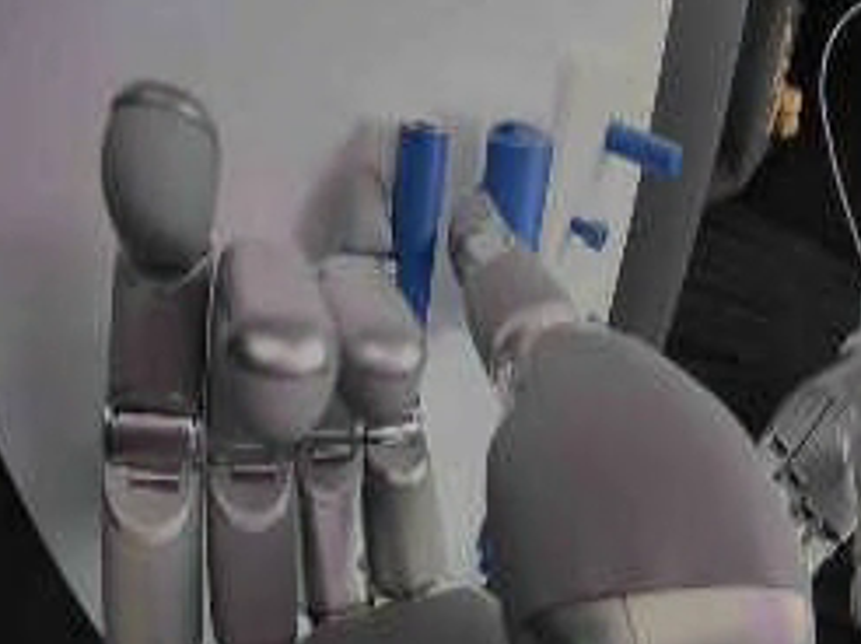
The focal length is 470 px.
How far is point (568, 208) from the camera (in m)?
0.247
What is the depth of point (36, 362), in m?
0.083
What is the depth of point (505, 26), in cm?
16.5
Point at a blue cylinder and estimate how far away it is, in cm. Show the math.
Position in the image: (519, 155)
Opposite edges: (483, 179), (546, 186)
Apparent span = √((546 − 483)² + (186 − 179)²) = 63 px
Physical span ≈ 2.2 cm
Depth = focal length × physical span ÷ apparent span = 470 × 2.2 ÷ 63 = 16.4 cm
